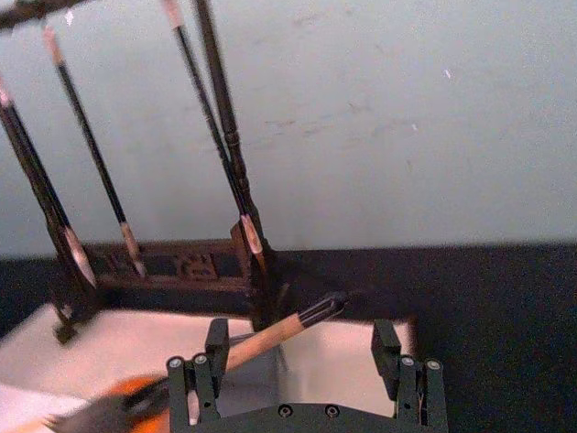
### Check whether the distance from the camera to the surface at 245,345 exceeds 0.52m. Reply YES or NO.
NO.

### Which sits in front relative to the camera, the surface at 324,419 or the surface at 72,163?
The surface at 324,419.

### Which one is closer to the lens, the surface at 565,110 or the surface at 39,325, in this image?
The surface at 565,110.

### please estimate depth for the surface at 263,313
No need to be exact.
0.35m.

